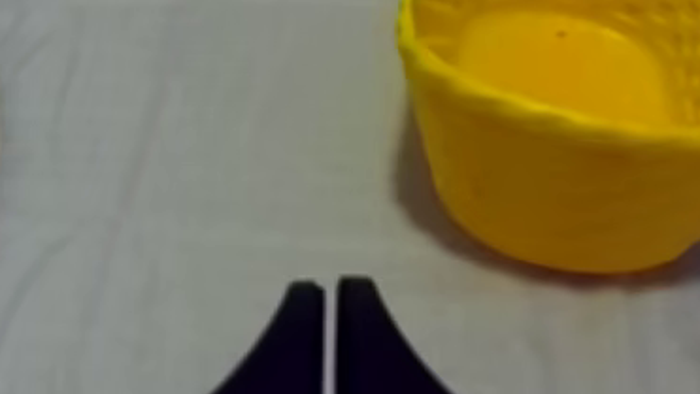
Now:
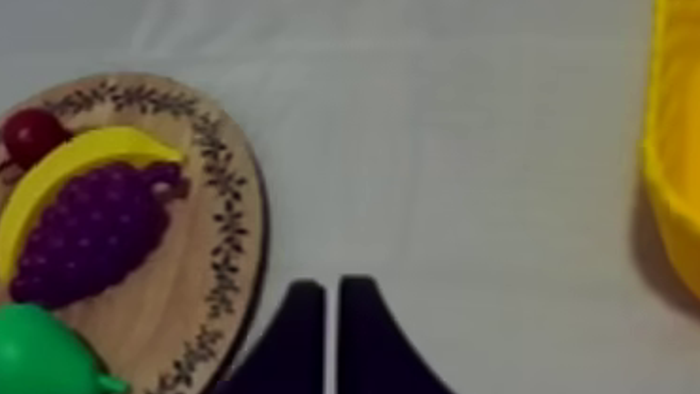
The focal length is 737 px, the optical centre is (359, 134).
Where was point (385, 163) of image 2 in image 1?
[124, 101]
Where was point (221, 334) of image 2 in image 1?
out of view
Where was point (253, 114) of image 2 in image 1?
out of view
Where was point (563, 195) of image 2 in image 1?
[316, 135]
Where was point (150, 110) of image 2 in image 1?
out of view
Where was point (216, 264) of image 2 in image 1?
out of view
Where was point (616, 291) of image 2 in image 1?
[374, 230]
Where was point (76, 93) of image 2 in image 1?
out of view
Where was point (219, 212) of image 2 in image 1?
out of view
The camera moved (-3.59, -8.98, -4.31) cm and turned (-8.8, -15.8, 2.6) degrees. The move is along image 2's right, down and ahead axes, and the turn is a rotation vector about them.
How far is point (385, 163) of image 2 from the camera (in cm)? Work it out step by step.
In image 1: (124, 101)
Lens distortion: too large to triangulate
Estimated depth ≈ 43.1 cm
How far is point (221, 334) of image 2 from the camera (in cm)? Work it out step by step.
In image 1: out of view, so can't triangulate
Estimated depth ≈ 37.3 cm
